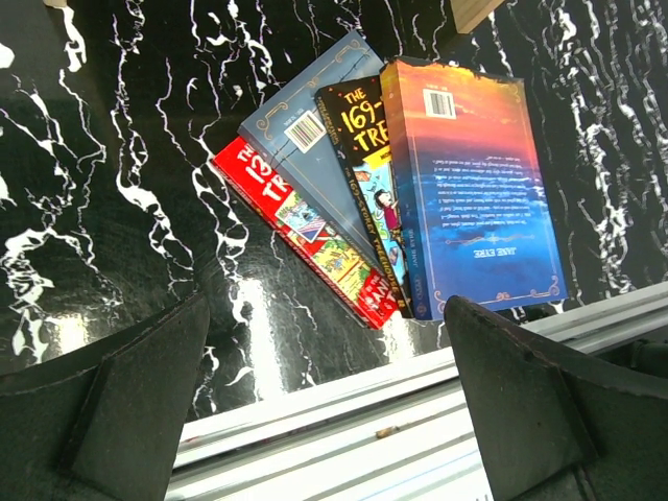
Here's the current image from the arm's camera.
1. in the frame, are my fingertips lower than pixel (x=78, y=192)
Yes.
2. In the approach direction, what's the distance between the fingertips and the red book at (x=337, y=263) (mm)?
About 135 mm.
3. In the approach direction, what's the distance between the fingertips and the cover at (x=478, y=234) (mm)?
About 143 mm.
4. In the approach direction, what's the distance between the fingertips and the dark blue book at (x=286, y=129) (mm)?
About 201 mm.
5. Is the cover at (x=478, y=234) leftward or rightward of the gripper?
From what I can see, right.
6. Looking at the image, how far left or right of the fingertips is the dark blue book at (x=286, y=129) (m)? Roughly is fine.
Approximately 0.04 m left.
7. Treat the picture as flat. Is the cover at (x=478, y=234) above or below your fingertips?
In the picture, the cover at (x=478, y=234) is above the fingertips.
